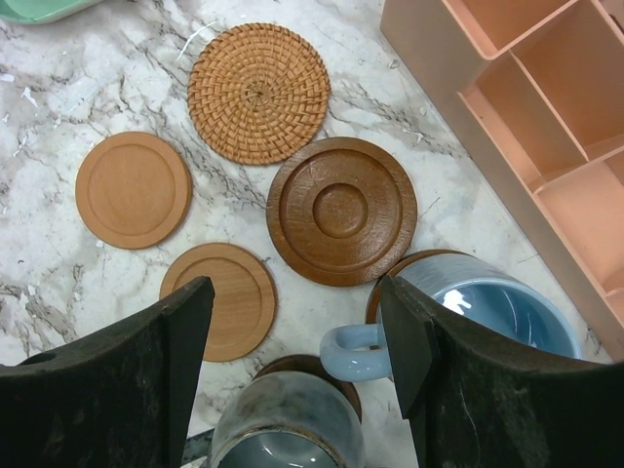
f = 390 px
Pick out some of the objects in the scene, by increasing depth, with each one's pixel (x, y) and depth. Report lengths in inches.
gray glass cup: [282, 419]; 8.0 in
pink plastic organizer: [533, 92]; 8.9 in
blue ceramic mug: [467, 286]; 10.6 in
light brown wooden coaster: [245, 304]; 11.3 in
woven rattan coaster: [258, 93]; 11.3 in
light brown wooden coaster: [134, 189]; 11.5 in

